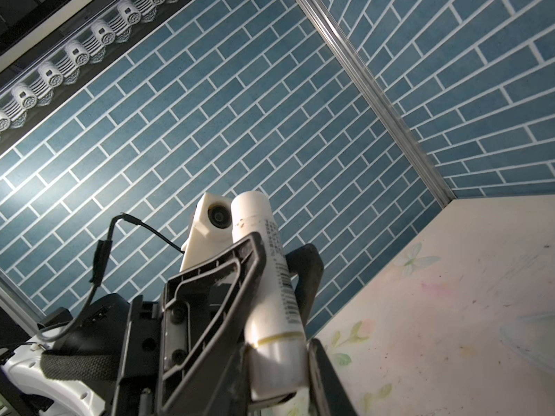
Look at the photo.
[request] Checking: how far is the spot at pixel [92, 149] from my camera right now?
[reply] Roughly 23.5 in.
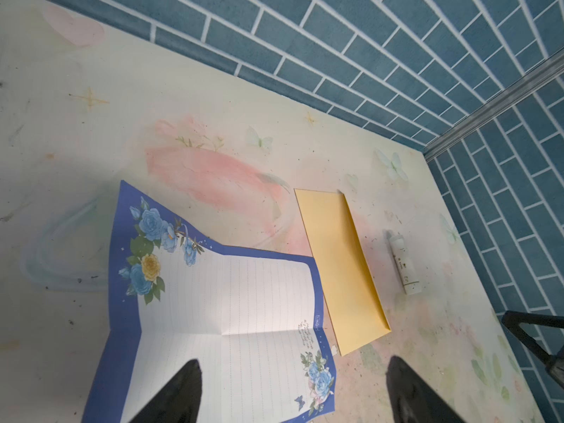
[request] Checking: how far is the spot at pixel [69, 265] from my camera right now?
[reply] Roughly 7.6 in.
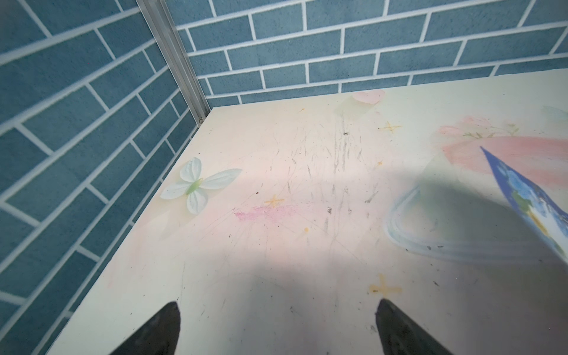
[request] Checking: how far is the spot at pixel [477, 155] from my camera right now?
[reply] Roughly 9.0 in.
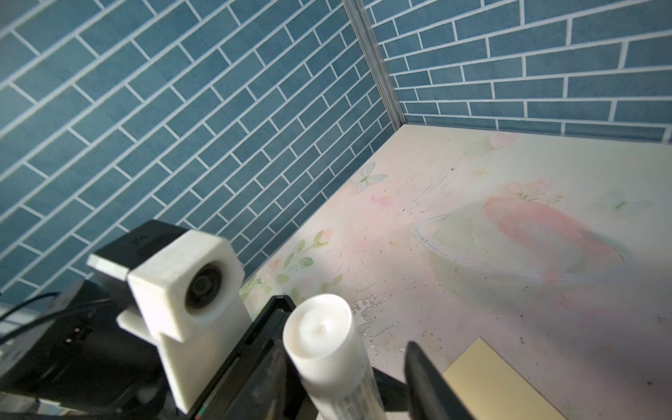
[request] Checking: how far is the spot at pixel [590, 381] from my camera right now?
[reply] Roughly 9.4 in.
